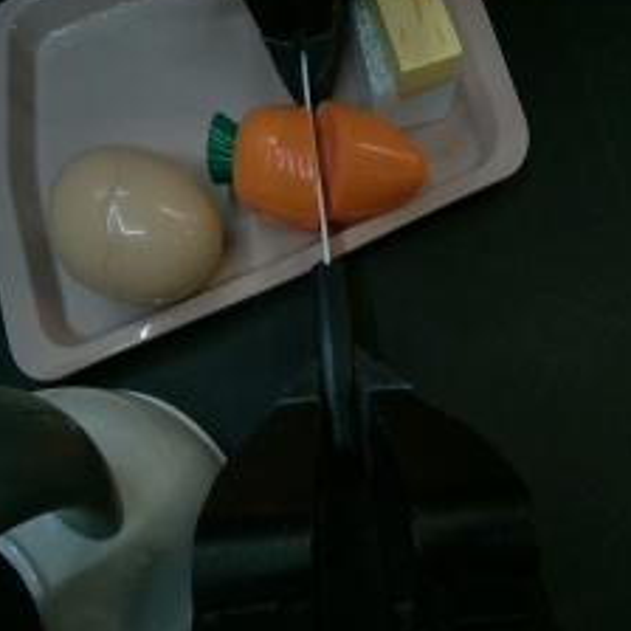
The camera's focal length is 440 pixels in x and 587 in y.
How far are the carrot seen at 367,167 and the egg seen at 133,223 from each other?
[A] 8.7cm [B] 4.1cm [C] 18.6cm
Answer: A
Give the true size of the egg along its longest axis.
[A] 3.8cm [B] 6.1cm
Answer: B
